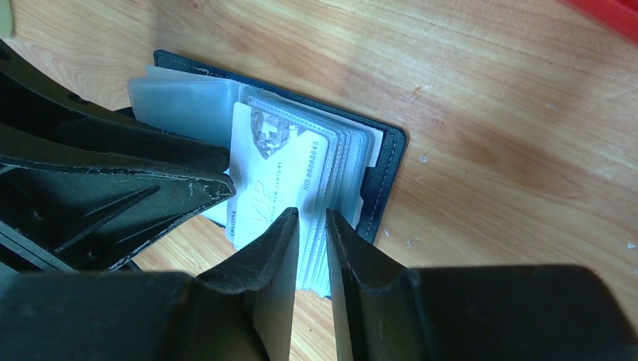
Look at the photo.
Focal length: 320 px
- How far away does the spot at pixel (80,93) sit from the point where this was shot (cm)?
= 28.5
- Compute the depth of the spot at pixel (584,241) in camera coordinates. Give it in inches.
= 4.2
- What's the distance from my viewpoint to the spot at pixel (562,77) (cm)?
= 9.6
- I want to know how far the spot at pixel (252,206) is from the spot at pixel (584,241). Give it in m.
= 0.139
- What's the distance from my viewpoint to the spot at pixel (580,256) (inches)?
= 4.3
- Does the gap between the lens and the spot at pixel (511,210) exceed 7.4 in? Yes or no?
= no
